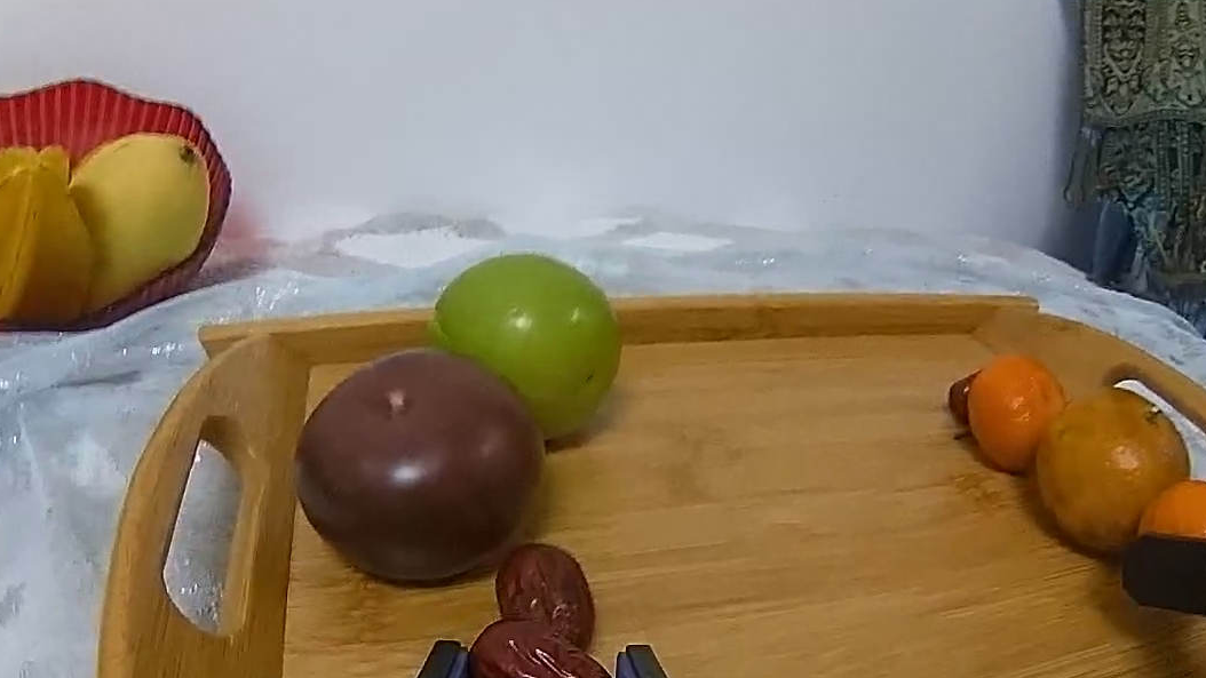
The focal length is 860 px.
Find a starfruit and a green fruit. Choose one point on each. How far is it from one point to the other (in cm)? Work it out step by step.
Starfruit: at (22, 241), depth ~ 32.4 cm
Green fruit: at (528, 341), depth ~ 24.6 cm
Difference in the image plane ~ 24.0 cm
Depth difference = 32.4 - 24.6 = 7.8 cm
Straight-line distance = sqrt(difference in the image plane**2 + depth difference**2) = sqrt(24.0**2 + 7.8**2) = 25.2 cm
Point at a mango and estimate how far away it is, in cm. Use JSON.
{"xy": [142, 213], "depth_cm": 36.9}
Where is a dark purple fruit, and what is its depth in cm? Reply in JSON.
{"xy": [419, 481], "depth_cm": 20.0}
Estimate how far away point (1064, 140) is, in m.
0.66
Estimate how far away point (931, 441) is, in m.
0.28
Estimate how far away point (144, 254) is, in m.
0.38
